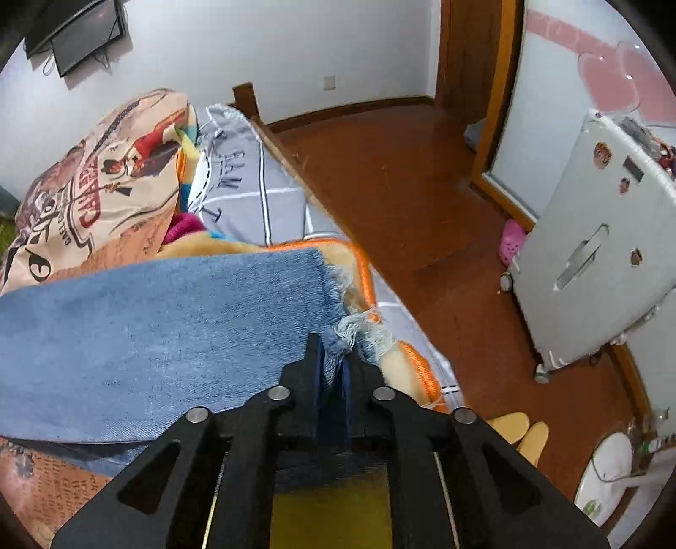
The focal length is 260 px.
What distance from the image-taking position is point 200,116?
0.359 metres

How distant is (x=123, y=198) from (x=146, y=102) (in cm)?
32.1

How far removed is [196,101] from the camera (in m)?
1.027

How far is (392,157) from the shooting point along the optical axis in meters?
1.163

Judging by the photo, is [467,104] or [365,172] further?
[467,104]

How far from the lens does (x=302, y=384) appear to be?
8.3 cm

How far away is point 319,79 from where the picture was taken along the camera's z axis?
1242mm

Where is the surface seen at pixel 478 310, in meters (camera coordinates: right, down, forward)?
(0.456, 0.092, 0.712)

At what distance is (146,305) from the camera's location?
0.134 metres

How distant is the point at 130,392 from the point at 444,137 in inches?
66.53

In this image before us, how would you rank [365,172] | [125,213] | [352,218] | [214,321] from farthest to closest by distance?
[365,172]
[352,218]
[125,213]
[214,321]

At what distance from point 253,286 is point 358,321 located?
2.41 inches

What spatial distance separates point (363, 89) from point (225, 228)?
5.665ft

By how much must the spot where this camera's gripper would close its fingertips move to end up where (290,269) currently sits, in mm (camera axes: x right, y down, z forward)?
(-24, -43, 19)

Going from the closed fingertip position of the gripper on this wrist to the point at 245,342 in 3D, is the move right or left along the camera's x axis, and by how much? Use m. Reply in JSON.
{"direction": "left", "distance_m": 0.043}

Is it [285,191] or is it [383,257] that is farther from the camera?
[383,257]

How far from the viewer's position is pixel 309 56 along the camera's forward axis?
1.094 metres

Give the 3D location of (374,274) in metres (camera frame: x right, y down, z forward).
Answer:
(0.040, -0.006, 0.237)

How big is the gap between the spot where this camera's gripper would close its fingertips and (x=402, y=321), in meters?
0.096

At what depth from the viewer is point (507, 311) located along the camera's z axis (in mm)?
697

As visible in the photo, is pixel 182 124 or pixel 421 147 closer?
pixel 182 124

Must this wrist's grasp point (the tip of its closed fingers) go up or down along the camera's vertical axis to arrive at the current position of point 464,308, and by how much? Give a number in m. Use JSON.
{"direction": "down", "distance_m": 0.050}

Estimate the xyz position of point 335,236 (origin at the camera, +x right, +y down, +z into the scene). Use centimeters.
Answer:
(0.5, -4.4, 25.5)

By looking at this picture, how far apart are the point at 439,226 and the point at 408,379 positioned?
896 millimetres

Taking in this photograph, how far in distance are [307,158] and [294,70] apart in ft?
2.023

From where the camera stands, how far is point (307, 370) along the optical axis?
0.090m

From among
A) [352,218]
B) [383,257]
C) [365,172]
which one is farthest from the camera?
[365,172]
